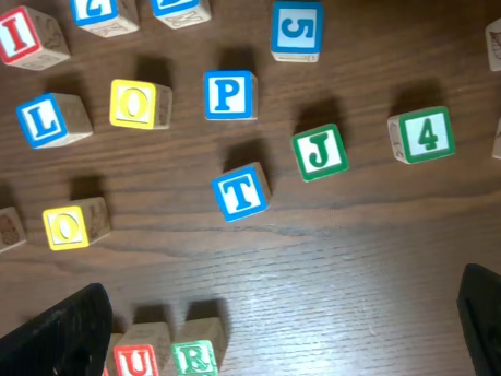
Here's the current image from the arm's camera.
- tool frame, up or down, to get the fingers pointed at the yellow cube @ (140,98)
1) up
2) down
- 1
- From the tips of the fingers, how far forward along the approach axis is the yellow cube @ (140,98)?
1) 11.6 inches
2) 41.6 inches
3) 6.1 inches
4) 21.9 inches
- 3
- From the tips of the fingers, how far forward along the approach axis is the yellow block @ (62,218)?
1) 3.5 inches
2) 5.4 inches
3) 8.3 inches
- 2
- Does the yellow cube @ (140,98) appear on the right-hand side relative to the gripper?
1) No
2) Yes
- 1
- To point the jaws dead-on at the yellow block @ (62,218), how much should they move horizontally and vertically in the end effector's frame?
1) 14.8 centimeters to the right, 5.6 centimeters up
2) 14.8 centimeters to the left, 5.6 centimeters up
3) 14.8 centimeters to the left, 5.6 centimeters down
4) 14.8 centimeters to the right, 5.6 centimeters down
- 3
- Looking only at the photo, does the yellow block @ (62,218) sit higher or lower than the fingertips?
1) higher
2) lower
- 1
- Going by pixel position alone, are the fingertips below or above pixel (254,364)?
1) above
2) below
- 1
